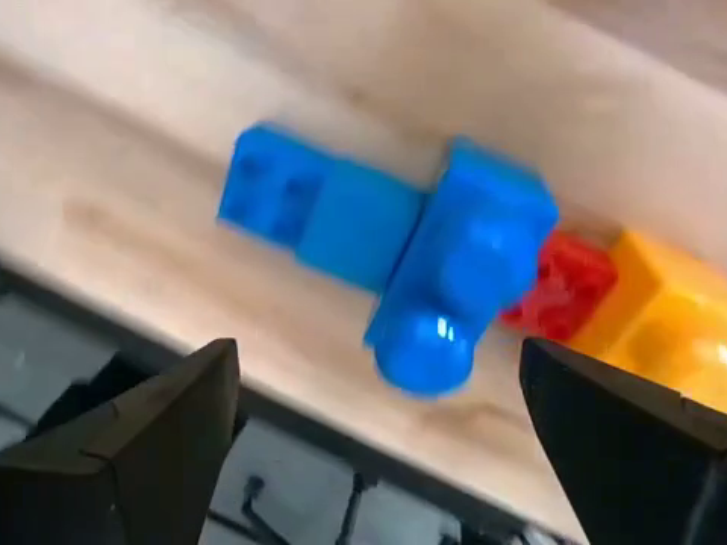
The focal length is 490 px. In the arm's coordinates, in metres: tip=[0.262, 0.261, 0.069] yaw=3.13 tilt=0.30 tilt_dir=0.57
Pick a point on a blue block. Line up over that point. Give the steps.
Blue block: at (465, 274)
Spot straight below the gripper: (404, 287)
Gap right in the image ≈ 0.015 m
Gap up in the image ≈ 0.010 m
Image right, in the arm's axes = (cos(yaw), sin(yaw)) = (cos(3.13), sin(3.13)) = (-1.000, 0.012)
Image up, in the arm's axes = (-sin(yaw), cos(yaw)) = (-0.012, -1.000)
Move = gap right · image right + gap up · image up = 0.015 · (-1.000, 0.012) + 0.010 · (-0.012, -1.000) = (-0.015, -0.010) m
Target = tip + move = (0.262, 0.261) + (-0.015, -0.010) = (0.247, 0.251) m
Length of the move = √((-0.015)² + (-0.010)²) = 0.018 m
Lined up before the move (within 0.02 m)? 0.018 < 0.02, so yes
